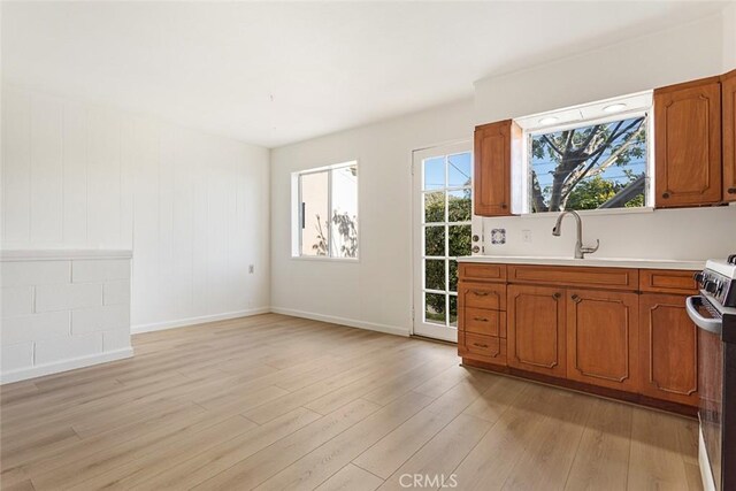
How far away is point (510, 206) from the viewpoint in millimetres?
3035

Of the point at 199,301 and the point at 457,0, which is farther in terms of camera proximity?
the point at 199,301

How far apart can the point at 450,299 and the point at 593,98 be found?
2160 mm

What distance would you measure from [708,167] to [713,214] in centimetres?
37

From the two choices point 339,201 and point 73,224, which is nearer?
point 73,224

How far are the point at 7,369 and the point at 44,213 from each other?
1.59m

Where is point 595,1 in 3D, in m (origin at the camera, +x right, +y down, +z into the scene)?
(1.40, -1.50, 2.25)

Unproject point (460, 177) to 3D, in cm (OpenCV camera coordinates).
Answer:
(96, -71, 381)

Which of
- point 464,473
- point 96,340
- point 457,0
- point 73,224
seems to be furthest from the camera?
point 73,224

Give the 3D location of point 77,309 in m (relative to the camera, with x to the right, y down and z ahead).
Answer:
(-2.46, 0.54, 3.09)

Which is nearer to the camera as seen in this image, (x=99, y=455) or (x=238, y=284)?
(x=99, y=455)

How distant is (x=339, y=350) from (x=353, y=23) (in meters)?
2.75

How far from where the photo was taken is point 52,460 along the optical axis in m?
1.73

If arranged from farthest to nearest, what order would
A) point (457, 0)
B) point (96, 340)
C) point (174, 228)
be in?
1. point (174, 228)
2. point (96, 340)
3. point (457, 0)

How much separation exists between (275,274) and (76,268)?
2.78 meters

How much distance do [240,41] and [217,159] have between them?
2.67 m

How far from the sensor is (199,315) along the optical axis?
4836 millimetres

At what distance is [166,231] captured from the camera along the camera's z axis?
454 centimetres

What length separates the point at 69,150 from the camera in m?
3.78

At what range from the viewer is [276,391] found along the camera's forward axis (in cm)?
255

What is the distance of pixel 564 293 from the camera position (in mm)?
2531

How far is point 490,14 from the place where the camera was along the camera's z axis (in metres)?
2.37

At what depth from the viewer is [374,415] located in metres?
2.18
